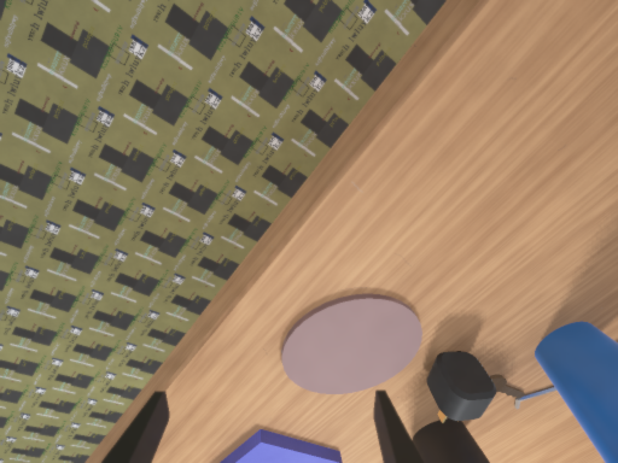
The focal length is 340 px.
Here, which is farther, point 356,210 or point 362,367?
point 362,367

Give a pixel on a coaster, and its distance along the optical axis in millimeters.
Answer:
(351,344), 208 millimeters

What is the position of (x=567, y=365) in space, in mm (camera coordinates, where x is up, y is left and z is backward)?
(-89, -171, -223)

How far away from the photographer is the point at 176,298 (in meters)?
1.106

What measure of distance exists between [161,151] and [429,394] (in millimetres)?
814

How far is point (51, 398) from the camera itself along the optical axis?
4.164 feet

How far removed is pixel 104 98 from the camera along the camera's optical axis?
766 millimetres

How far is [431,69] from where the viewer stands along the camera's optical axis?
13.2 cm

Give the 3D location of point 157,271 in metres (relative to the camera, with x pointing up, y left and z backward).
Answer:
(-0.124, 0.464, -1.039)

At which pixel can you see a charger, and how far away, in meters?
[460, 386], 0.210 meters

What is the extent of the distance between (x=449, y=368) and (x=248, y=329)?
0.436 ft

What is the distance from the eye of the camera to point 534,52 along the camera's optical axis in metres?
0.135

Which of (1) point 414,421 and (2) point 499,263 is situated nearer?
(2) point 499,263

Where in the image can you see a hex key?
(534, 394)

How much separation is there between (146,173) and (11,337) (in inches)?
29.78

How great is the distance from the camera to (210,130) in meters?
0.839

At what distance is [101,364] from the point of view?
1215 mm

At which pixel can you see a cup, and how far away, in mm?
(586,380), 211 mm

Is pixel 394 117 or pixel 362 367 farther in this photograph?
pixel 362 367

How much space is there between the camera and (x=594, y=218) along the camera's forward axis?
0.618ft

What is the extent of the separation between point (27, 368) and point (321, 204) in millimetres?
1488
